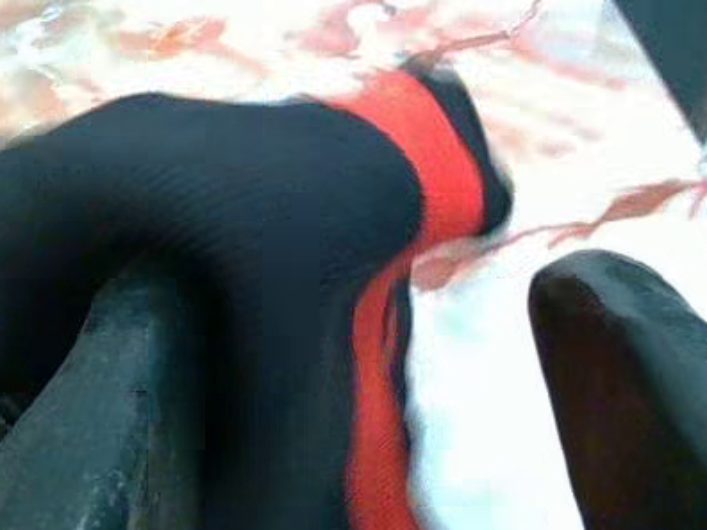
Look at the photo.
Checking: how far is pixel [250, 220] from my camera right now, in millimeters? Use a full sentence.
From the lens, pixel [250, 220] is about 80 mm away.
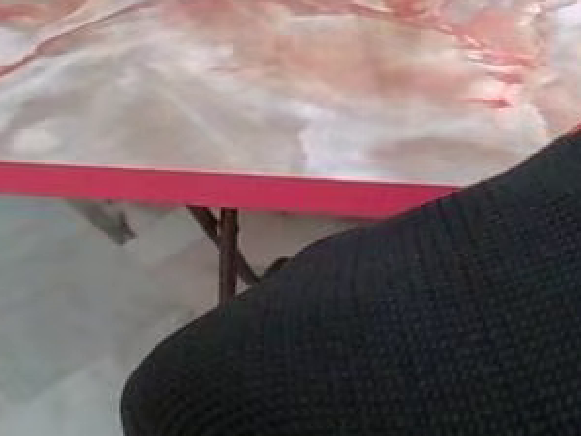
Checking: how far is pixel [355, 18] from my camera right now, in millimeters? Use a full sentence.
From the lens, pixel [355, 18] is about 417 mm away.
